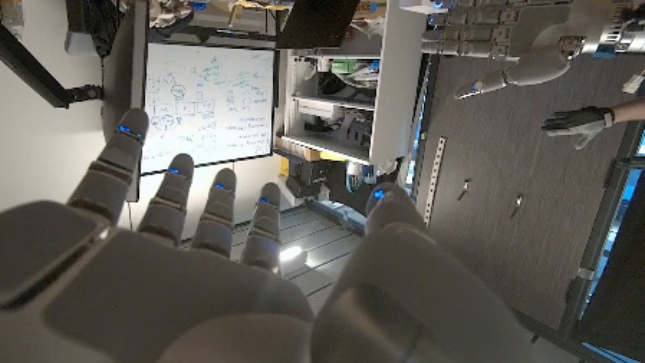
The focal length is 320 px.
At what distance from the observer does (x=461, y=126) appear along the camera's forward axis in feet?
8.08

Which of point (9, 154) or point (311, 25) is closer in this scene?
point (311, 25)

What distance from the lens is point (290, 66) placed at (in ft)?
8.78

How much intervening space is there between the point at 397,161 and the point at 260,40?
4.474 ft

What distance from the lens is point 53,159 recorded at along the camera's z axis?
6.018 ft

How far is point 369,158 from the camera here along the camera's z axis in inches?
88.10

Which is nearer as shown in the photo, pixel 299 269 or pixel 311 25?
pixel 311 25

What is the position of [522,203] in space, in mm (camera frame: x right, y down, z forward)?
(1234, 121, 2255)

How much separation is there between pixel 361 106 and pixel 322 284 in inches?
48.13

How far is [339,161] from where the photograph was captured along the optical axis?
2.81 m

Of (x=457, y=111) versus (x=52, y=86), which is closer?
(x=52, y=86)

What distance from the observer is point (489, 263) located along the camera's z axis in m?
2.41

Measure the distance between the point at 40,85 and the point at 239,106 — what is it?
1631 mm

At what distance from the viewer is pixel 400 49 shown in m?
2.25

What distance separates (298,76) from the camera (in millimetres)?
2743

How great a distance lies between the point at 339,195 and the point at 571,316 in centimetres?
161.4

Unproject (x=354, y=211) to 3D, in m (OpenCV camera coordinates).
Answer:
(0.268, 0.256, 3.068)

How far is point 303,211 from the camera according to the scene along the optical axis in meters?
3.28

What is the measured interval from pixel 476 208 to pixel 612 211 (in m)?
0.66

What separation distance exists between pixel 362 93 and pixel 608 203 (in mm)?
1560

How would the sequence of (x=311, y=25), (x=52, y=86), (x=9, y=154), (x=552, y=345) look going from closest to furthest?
1. (x=52, y=86)
2. (x=311, y=25)
3. (x=9, y=154)
4. (x=552, y=345)

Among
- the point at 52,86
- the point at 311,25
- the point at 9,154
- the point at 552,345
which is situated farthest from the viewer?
the point at 552,345

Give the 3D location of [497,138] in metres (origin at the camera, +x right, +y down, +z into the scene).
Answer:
(1.128, -0.269, 2.316)
